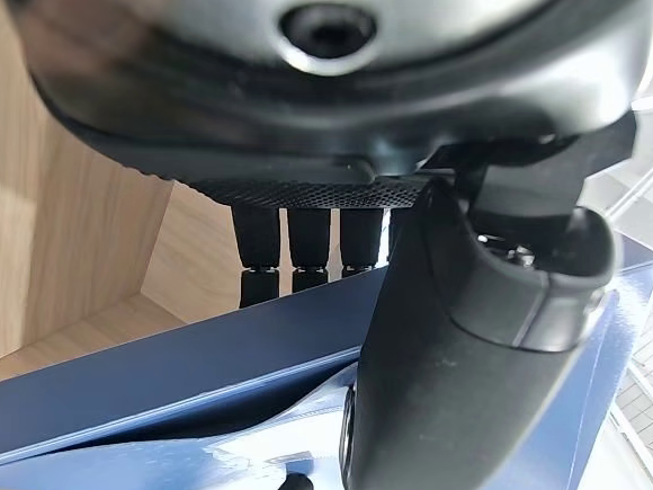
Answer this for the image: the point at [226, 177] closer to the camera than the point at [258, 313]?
yes
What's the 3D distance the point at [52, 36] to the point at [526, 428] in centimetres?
9.7 centimetres
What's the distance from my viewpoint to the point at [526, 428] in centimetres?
6.2 centimetres
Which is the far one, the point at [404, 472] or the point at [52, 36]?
the point at [404, 472]
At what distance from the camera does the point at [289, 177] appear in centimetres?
6.3 centimetres
